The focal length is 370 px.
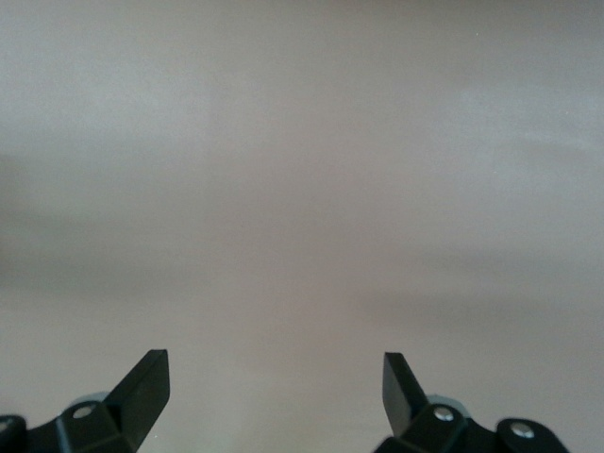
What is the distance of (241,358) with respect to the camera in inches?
23.07

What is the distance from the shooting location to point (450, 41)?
50.3cm

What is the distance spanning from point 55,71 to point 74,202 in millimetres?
190

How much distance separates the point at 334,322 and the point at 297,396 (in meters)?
0.143

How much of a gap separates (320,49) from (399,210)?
25.7cm

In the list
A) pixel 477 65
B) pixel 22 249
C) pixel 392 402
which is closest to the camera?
pixel 392 402

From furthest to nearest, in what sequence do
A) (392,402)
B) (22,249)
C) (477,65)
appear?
1. (22,249)
2. (477,65)
3. (392,402)

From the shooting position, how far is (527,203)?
53.7 centimetres

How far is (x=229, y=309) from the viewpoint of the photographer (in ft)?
1.878

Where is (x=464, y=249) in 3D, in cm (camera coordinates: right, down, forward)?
(24.3, 3.3, 55.0)

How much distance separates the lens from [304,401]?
596 mm

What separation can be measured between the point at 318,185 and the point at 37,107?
1.404ft

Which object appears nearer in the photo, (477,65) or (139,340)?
(477,65)

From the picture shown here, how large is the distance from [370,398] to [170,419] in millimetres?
335

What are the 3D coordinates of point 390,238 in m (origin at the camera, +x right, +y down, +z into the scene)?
(0.129, 0.016, 0.550)

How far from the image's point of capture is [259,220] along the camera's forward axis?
1.802 ft

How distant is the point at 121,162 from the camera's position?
54.0 cm

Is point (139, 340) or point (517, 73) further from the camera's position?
point (139, 340)

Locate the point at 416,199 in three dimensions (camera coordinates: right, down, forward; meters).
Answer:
(0.166, -0.042, 0.540)

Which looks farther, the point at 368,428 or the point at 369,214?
the point at 368,428

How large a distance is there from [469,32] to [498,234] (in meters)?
0.291

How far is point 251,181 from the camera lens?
1.773ft

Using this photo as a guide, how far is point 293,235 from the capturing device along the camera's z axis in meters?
0.552
